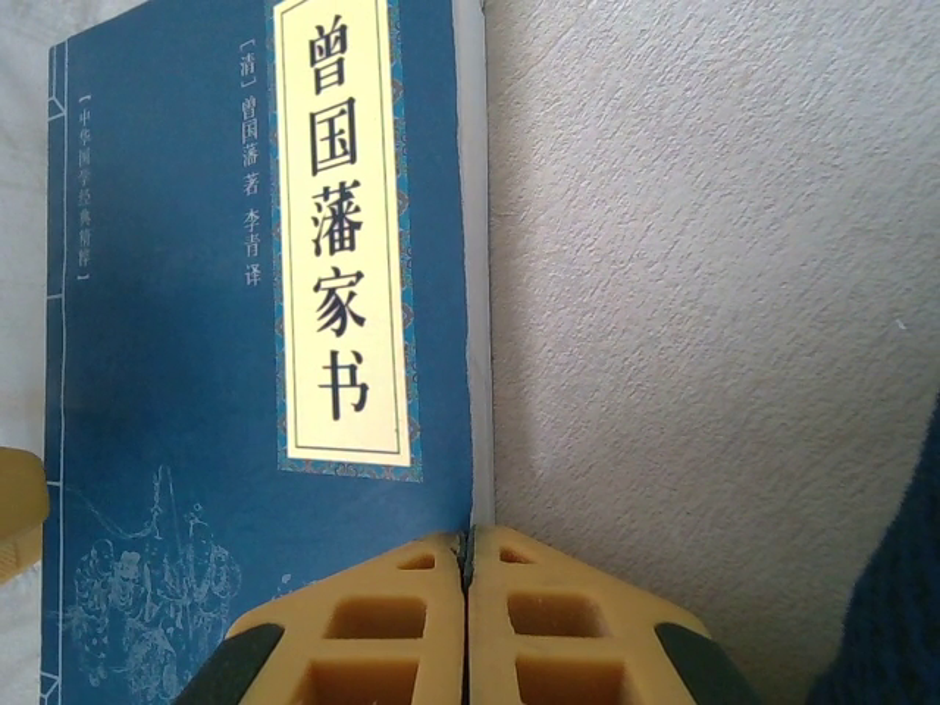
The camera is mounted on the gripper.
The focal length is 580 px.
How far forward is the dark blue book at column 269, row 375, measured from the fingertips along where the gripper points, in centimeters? around 2.6 cm
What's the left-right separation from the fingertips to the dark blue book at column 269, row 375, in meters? left by 0.039 m
